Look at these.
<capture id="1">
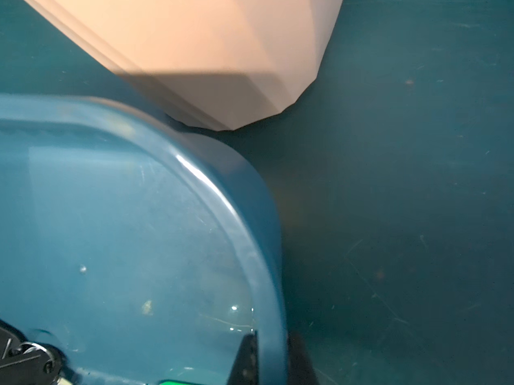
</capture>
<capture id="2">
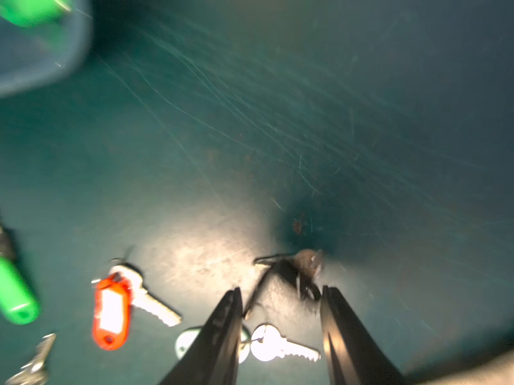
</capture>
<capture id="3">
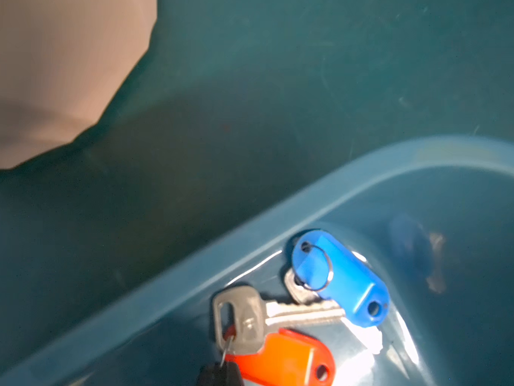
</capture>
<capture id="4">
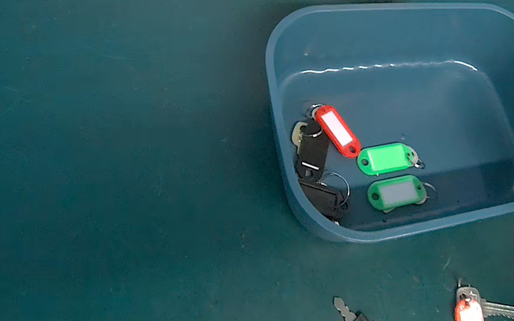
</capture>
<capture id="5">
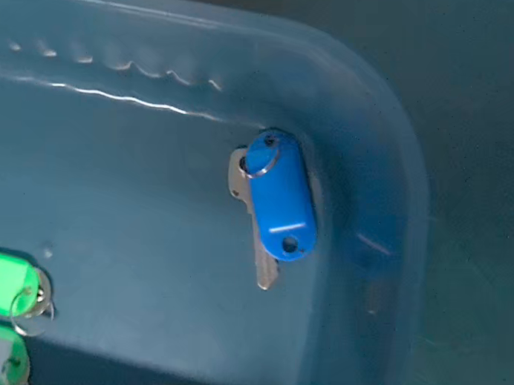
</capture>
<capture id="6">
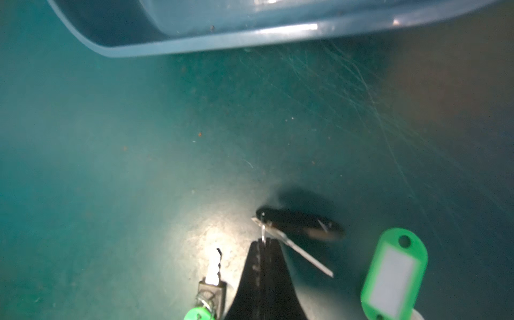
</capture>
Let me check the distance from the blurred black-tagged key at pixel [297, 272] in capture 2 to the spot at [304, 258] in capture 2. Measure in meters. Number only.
0.008
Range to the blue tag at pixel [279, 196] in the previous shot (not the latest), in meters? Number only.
0.205
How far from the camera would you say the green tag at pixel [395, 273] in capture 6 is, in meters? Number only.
0.094
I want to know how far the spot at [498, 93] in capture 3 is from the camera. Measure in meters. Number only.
0.137
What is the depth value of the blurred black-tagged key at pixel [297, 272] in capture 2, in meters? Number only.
0.125
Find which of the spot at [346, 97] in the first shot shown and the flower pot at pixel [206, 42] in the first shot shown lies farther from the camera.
spot at [346, 97] in the first shot shown
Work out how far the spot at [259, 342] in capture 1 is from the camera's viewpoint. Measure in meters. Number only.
0.071
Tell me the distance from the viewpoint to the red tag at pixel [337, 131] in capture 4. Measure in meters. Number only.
0.296
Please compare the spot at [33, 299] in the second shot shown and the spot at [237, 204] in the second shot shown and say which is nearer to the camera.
spot at [237, 204] in the second shot shown
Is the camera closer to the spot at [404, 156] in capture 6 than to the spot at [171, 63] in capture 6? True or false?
true
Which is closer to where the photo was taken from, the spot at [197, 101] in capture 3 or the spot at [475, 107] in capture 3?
spot at [197, 101] in capture 3
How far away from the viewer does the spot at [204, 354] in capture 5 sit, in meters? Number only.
0.204
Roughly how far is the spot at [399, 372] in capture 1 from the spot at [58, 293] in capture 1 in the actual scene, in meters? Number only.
0.189
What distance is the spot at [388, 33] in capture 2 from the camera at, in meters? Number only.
0.108
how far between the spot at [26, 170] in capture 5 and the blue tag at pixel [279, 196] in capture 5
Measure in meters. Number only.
0.108
